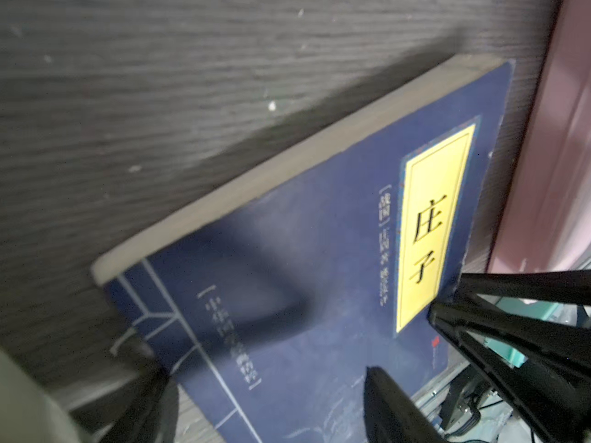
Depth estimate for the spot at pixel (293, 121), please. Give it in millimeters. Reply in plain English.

Looking through the camera, the spot at pixel (293, 121) is about 80 millimeters away.

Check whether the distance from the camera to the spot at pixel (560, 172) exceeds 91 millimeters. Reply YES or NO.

YES

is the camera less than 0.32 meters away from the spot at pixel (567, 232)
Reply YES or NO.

YES

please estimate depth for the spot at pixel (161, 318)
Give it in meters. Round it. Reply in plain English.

The camera sees the spot at pixel (161, 318) at a depth of 0.07 meters.

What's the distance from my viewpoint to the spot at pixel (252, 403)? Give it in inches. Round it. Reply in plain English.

The depth of the spot at pixel (252, 403) is 4 inches.

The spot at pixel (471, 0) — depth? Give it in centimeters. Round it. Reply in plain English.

From the lens, the spot at pixel (471, 0) is about 10 centimeters away.

